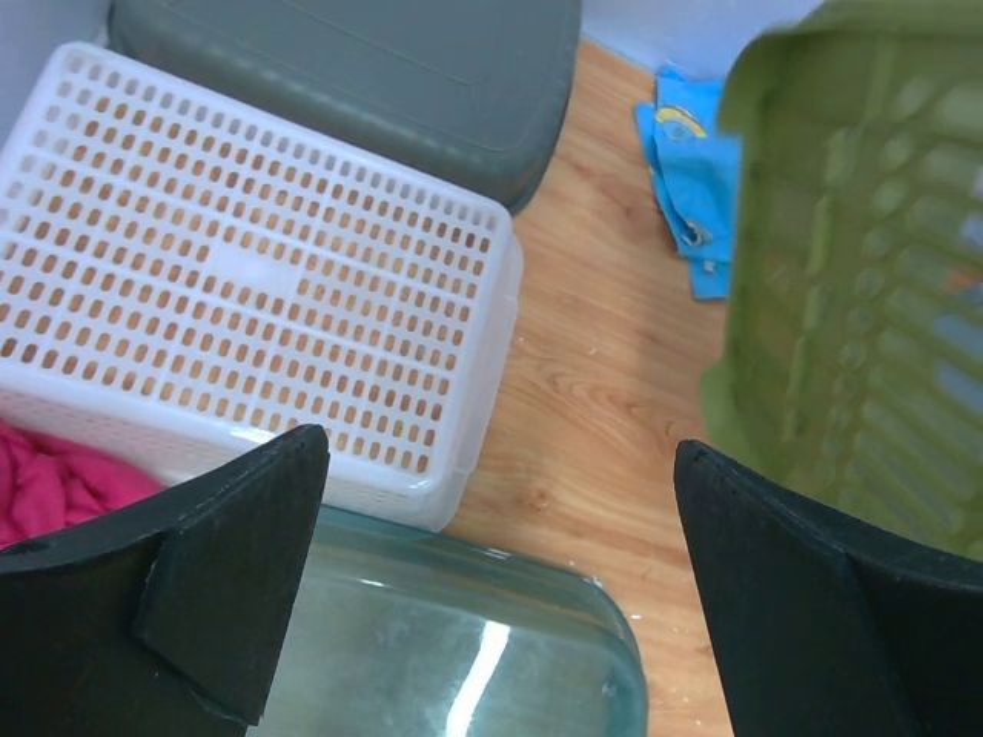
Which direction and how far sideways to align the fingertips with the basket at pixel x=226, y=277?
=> 15.6 centimeters left, roughly.
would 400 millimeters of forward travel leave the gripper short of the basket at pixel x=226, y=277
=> no
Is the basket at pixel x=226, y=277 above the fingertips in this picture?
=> Yes.
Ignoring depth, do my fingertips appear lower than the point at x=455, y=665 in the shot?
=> No.
